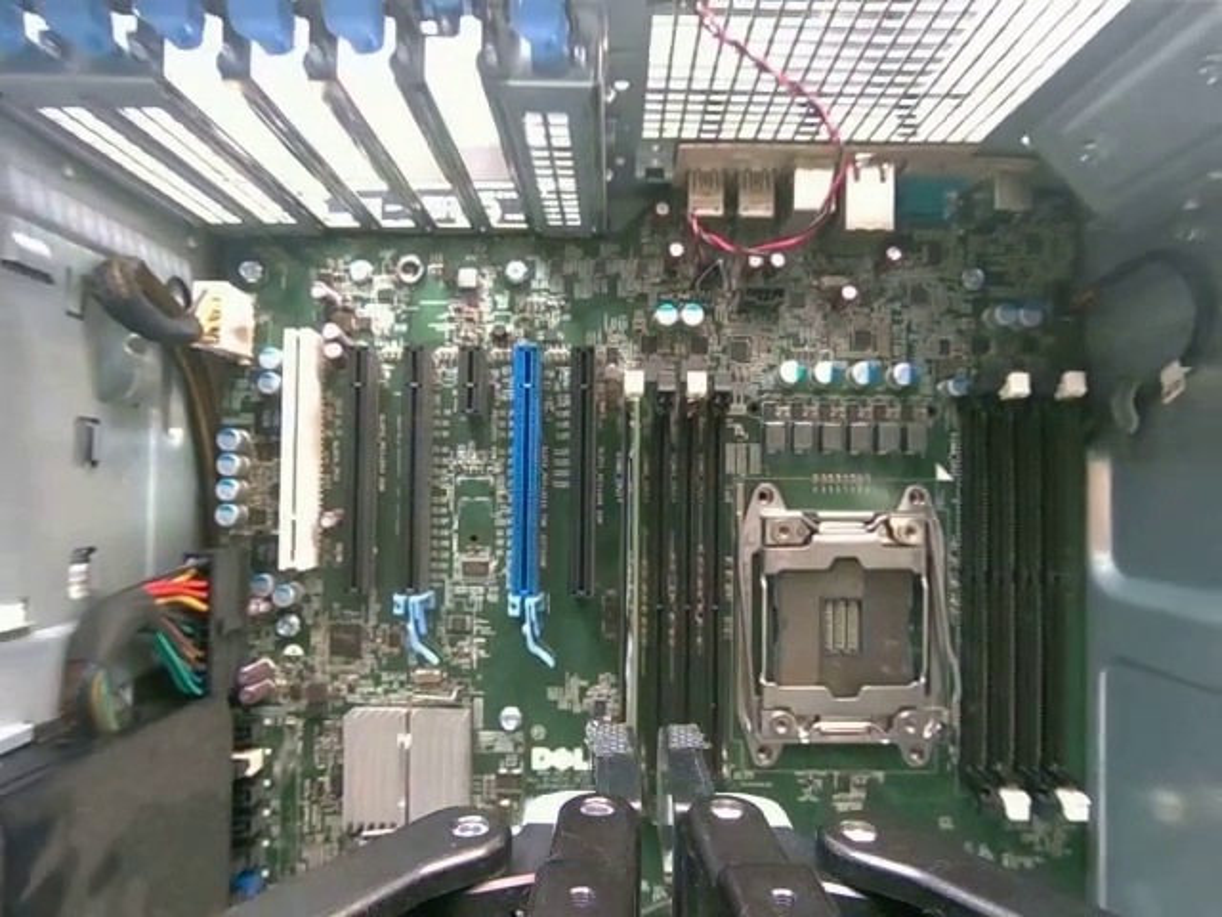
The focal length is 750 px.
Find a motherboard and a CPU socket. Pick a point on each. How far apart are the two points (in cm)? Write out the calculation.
Motherboard: pixel (642, 478), depth ~ 27.9 cm
CPU socket: pixel (842, 625), depth ~ 27.6 cm
Gap across the image ~ 9.1 cm
Depth gap = 27.9 - 27.6 = 0.3 cm
Straight-line distance = sqrt(gap across the image**2 + depth gap**2) = sqrt(9.1**2 + 0.3**2) = 9.1 cm
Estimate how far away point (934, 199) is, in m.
0.277
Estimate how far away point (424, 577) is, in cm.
27.3
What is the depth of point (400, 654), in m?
0.278
